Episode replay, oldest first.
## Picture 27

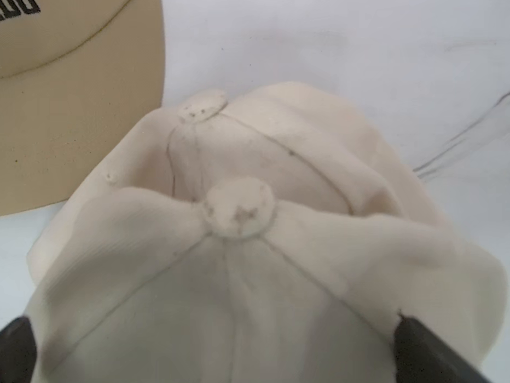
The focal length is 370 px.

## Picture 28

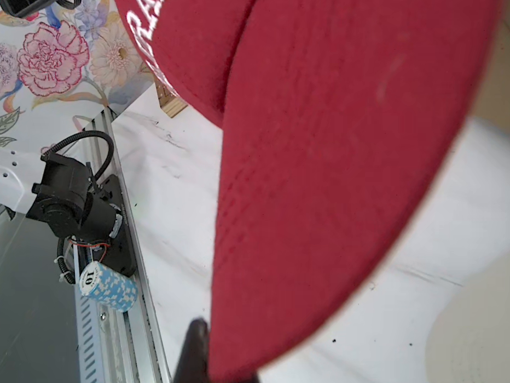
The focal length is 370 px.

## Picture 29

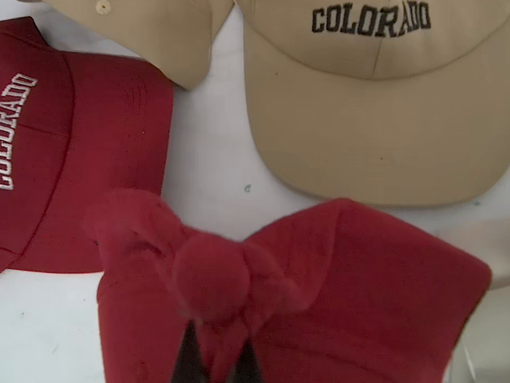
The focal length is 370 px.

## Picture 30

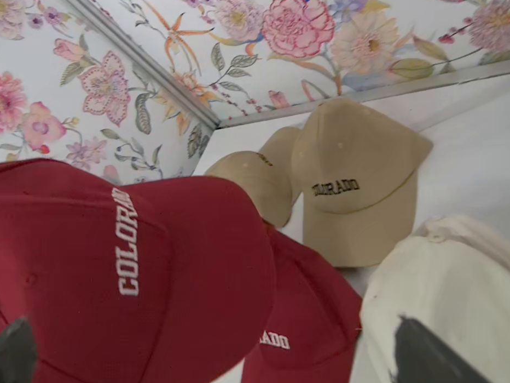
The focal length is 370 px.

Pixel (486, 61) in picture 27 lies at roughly 8 inches from the camera.
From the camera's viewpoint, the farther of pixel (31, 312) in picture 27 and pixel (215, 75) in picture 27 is pixel (215, 75) in picture 27.
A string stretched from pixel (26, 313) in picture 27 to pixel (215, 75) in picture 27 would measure 6 inches.
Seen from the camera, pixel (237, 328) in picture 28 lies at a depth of 3 inches.
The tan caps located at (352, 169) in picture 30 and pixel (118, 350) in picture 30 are 16 inches apart.
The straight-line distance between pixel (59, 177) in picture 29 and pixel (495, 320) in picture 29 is 10 inches.
